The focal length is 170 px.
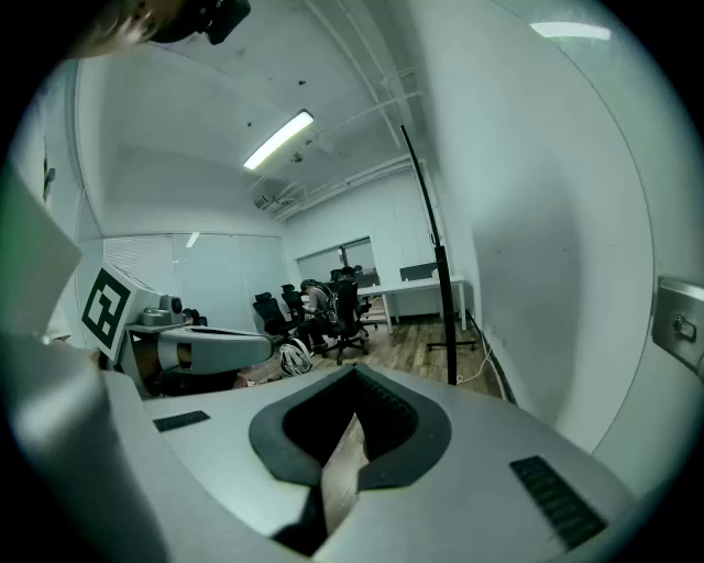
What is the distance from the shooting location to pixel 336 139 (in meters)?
2.58

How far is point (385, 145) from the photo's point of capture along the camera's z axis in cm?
279.2

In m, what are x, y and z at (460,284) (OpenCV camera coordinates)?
(1.469, 0.041, 2.068)

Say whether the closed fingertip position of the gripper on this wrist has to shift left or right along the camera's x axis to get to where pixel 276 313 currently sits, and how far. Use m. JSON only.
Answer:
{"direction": "left", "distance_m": 1.517}

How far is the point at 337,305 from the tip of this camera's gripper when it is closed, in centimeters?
200.2

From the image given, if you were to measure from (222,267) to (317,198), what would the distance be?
7.739ft

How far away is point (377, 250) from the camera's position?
3.20 meters

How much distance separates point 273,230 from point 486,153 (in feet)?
13.79

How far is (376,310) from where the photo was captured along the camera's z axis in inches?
143.12

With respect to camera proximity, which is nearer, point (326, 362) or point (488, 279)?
point (488, 279)

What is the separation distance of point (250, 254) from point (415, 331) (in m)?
3.57

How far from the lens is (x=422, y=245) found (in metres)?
2.83

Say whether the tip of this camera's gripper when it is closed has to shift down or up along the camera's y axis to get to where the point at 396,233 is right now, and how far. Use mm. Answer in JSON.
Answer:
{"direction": "up", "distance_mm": 951}

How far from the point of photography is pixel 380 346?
2.31 metres

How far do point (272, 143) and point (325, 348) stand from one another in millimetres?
3042

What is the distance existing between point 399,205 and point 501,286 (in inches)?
94.73

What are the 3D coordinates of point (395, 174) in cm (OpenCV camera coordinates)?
(81.3, -209.7, 287.7)

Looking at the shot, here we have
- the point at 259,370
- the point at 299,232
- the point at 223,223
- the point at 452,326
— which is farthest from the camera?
the point at 299,232

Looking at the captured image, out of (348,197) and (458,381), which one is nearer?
(458,381)

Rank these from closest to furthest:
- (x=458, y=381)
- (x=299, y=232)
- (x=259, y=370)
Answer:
(x=458, y=381) < (x=259, y=370) < (x=299, y=232)

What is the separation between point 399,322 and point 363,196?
2.64 meters

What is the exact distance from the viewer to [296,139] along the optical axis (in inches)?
92.41

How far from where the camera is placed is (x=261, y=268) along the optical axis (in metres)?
3.41

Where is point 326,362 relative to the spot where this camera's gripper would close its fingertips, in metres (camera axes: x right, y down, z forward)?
(-0.377, 1.072, 2.047)

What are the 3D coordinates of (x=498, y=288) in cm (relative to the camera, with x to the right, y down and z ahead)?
(118.8, 6.1, 110.9)

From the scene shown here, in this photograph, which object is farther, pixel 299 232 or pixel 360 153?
pixel 299 232

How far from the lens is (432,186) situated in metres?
2.64
